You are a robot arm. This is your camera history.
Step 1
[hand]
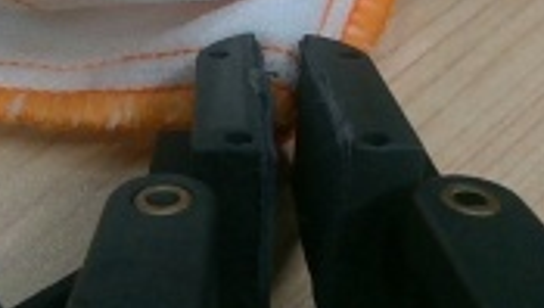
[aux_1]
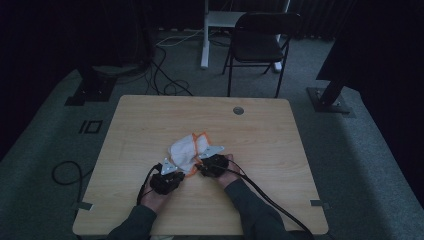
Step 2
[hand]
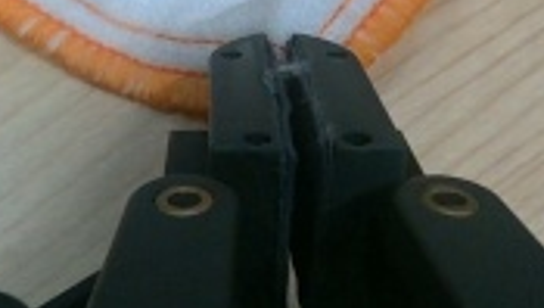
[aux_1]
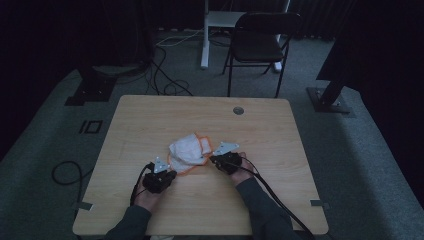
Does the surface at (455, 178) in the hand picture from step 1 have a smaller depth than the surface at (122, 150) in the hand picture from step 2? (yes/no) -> yes
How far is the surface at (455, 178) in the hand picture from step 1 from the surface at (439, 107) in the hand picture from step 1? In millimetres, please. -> 49 mm
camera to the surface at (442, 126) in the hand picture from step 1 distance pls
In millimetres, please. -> 121 mm
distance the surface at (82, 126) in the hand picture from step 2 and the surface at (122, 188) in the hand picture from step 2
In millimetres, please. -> 13 mm
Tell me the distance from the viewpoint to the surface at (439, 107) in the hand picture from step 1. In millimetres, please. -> 122 mm
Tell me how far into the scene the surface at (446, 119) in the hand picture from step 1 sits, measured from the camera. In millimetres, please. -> 121 mm
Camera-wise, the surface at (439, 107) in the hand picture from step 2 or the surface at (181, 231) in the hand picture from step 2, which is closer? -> the surface at (181, 231) in the hand picture from step 2
